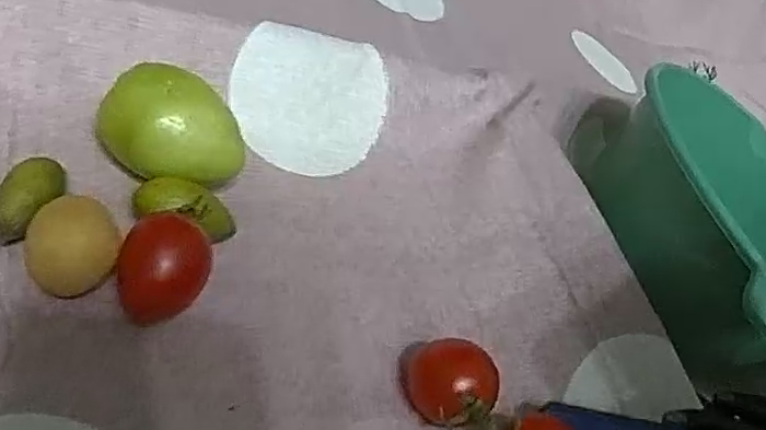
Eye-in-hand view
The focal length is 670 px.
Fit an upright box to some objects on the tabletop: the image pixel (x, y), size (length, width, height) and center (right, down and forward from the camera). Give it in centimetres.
- yellow round fruit: [72, 243]; [2.5, 2.2, 1.9]; [-8.3, 0.9, 16.6] cm
- green round fruit: [157, 119]; [4.6, 2.8, 3.0]; [-6.7, -2.5, 20.4] cm

